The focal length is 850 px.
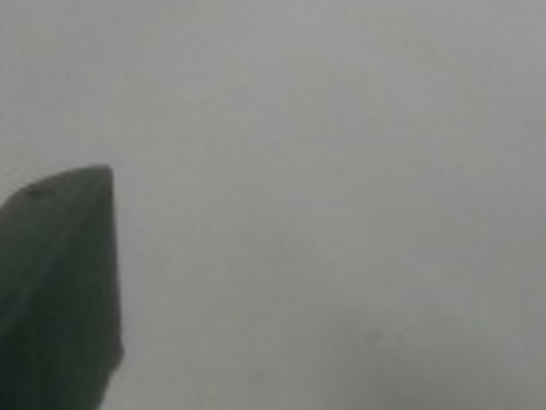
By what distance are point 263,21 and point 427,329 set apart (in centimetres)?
8.3

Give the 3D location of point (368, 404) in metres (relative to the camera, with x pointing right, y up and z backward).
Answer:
(0.017, -0.035, -0.151)

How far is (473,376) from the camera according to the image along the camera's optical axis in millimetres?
151

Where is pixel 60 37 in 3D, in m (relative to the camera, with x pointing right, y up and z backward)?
(-0.050, 0.040, -0.200)

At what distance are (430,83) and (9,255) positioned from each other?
0.123m

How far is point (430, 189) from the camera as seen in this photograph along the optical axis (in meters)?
0.171

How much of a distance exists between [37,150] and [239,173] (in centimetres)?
4.5

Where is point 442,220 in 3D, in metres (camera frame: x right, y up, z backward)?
(0.034, -0.003, -0.168)

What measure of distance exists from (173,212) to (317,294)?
1.36 inches

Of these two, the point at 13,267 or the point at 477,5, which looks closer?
the point at 13,267

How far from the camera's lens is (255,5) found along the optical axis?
0.656 feet

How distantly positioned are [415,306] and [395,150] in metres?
0.035

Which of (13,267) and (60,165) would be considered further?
(60,165)

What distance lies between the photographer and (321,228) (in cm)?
16.9

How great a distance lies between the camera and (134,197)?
0.577 feet

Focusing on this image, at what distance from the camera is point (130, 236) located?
0.563 ft

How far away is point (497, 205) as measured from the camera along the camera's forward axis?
0.168 m

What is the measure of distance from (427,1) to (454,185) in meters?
0.050

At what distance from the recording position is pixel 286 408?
0.152 m

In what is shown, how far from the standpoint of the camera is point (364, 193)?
17.2 centimetres
